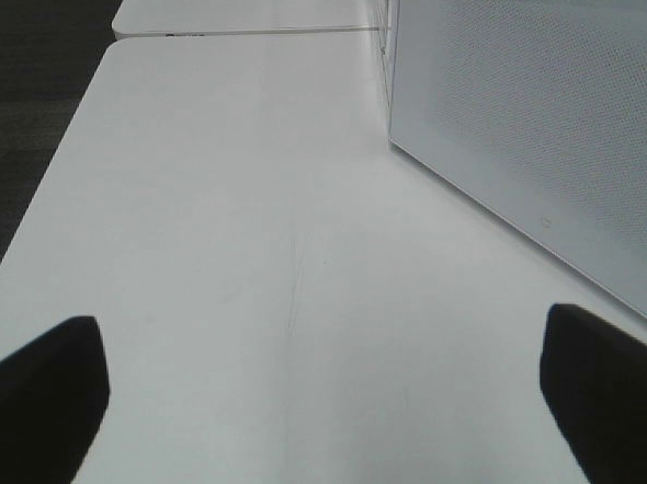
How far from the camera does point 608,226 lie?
14.76 inches

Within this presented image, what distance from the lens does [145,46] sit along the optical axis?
693 mm

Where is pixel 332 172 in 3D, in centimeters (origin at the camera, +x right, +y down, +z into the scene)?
(0.9, -6.8, 52.1)

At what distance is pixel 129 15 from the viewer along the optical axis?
745 millimetres

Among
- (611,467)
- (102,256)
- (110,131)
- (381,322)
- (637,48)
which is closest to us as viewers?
(611,467)

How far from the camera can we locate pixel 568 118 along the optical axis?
0.35m

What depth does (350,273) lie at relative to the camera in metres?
0.45

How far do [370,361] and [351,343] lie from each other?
20mm

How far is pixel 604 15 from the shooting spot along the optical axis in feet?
0.98

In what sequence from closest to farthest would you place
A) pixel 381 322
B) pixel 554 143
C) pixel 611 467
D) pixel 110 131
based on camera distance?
pixel 611 467 → pixel 554 143 → pixel 381 322 → pixel 110 131

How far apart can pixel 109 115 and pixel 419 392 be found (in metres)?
0.45

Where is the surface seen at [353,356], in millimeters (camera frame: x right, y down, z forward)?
(22, 83, 398)

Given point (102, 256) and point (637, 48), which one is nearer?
point (637, 48)

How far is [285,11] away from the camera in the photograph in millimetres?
726

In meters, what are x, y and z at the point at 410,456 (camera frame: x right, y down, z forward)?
(0.055, 0.136, 0.351)

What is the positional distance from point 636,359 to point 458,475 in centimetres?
27.9

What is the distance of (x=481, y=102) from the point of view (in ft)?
1.34

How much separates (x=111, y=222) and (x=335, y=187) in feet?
0.68

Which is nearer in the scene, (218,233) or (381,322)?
(381,322)

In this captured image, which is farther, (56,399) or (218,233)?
(218,233)

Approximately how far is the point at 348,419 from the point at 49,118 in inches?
69.61

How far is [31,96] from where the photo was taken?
187.5 cm

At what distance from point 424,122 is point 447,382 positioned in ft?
0.74
